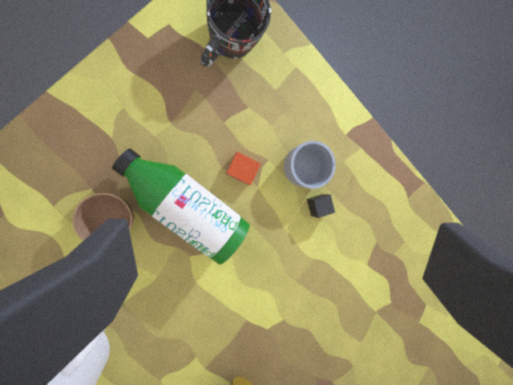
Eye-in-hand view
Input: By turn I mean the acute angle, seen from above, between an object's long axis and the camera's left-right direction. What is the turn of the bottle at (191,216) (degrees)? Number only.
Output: 39
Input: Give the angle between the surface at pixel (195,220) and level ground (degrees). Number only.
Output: 7
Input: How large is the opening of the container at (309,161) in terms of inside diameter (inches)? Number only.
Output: 2.1
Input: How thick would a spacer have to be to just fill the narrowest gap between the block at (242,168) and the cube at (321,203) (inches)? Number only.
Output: 3.2
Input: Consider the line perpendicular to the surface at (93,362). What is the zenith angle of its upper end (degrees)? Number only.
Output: 90
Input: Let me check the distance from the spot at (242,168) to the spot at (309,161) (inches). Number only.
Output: 3.8
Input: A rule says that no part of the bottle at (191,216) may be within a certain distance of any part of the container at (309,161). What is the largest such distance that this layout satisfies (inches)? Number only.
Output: 3.1
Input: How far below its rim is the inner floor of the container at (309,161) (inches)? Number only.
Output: 1.3
